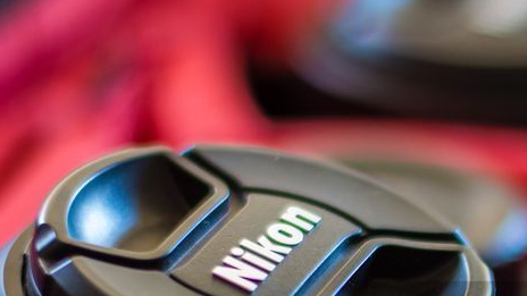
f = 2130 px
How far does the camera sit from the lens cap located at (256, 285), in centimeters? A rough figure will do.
28 cm
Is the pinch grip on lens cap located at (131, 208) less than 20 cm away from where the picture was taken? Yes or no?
no
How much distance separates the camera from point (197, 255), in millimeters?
280 mm
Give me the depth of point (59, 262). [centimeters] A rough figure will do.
27 cm
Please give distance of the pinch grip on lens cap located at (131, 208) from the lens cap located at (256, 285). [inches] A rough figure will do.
1 in
